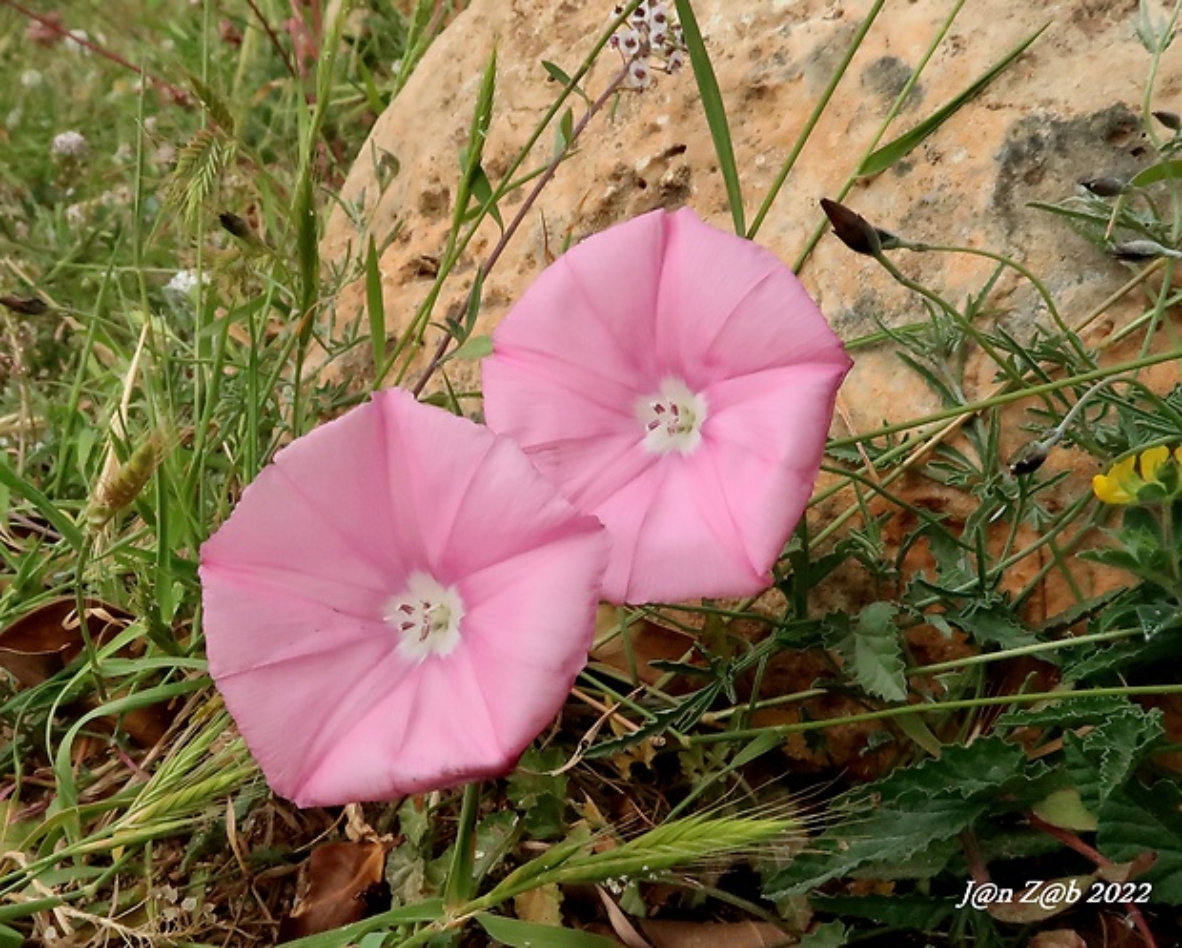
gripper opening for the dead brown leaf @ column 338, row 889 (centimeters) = 0.9
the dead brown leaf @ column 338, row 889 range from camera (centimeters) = 20.1
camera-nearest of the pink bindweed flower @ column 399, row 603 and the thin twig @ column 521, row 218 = pink bindweed flower
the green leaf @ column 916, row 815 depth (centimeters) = 17.7
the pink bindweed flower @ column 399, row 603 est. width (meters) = 0.037
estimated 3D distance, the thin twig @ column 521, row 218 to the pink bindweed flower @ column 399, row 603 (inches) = 2.4
